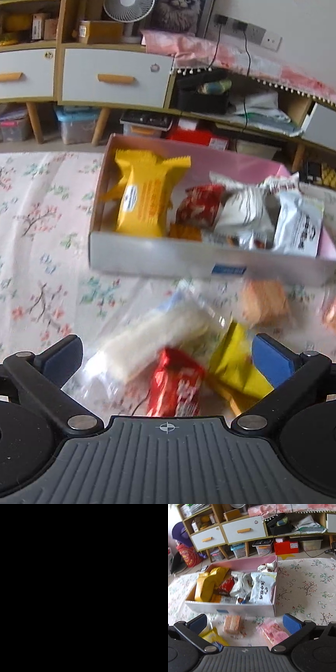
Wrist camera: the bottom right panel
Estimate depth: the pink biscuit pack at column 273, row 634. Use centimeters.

Roughly 19.9 centimeters.

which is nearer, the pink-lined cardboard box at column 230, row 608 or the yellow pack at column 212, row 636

The yellow pack.

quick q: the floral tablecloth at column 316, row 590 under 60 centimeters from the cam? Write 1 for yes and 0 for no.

1

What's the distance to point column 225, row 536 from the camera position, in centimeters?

Roughly 99.0 centimeters.

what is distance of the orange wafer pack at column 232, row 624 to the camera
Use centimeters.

Roughly 23.8 centimeters.

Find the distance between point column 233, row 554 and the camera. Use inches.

Roughly 48.8 inches.

